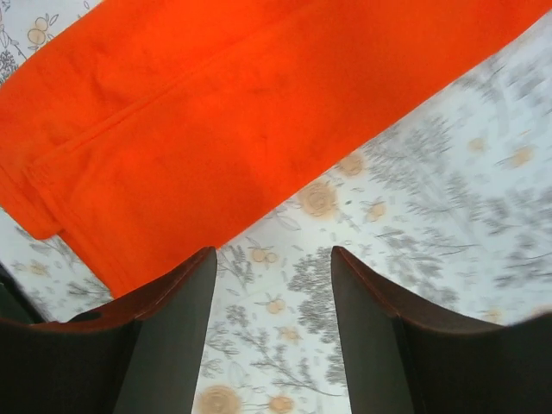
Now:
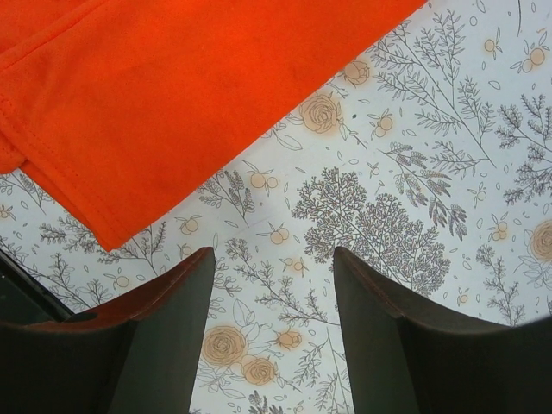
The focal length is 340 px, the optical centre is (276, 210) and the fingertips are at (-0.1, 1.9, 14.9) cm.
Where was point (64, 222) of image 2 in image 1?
[89, 281]
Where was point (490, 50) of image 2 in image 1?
[477, 148]
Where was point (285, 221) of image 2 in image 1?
[281, 292]
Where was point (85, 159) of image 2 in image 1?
[111, 230]
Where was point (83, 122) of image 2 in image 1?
[112, 201]
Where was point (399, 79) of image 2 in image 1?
[391, 171]
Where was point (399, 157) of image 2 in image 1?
[391, 240]
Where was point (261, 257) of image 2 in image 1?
[258, 324]
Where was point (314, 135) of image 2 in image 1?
[311, 218]
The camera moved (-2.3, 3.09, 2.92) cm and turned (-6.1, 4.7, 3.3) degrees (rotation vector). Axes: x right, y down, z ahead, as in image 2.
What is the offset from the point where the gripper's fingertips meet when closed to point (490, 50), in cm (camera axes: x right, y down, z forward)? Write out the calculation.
Match in image 1: (477, 148)
Lens distortion: small
Without the rotation = (477, 148) rotated by (6.1, -4.7, -3.3) degrees = (441, 103)
Parallax in y = 103 − 50 = 53 px
Pixels from centre = 103 − 210 = -107 px
Depth = (focal length × move down − pixels from centre × move ahead) / parallax = (340 × 3.09 − (-107) × 2.92) / 53 = (1050.6 − (-312.44)) / 53 = 1363.04 / 53 = 25.7 cm
Right of the camera ≈ 16.4 cm
Down from the camera ≈ -12.3 cm
From the fingertips = (right, down, depth) − fingertips = (16.4, -12.3, 25.7) − (-0.1, 1.9, 14.9) = (16.5, -14.2, 10.8) cm
Would the fingertips close on that exact spot? no
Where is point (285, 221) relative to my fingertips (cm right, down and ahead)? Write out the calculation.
Match in image 1: (281, 292)
Lens distortion: small
Without the rotation = (281, 292) rotated by (6.1, -4.7, -3.3) degrees = (257, 255)
Parallax in y = 255 − 221 = 34 px
Pixels from centre = 255 − 210 = 45 px
Depth = (focal length × move down − pixels from centre × move ahead) / parallax = (340 × 3.09 − 45 × 2.92) / 34 = (1050.6 − 131.4) / 34 = 919.2 / 34 = 27.0 cm
Right of the camera = (x − centre x) × depth / focal length = (285 − 276) × 27.0 / 340 = 0.7 cm
Down from the camera = (y − centre y) × depth / focal length = (221 − 210) × 27.0 / 340 = 0.9 cm
From the fingertips = (right, down, depth) − fingertips = (0.7, 0.9, 27.0) − (-0.1, 1.9, 14.9) = (0.8, -1.0, 12.1) cm
Would the fingertips close on that exact spot? no
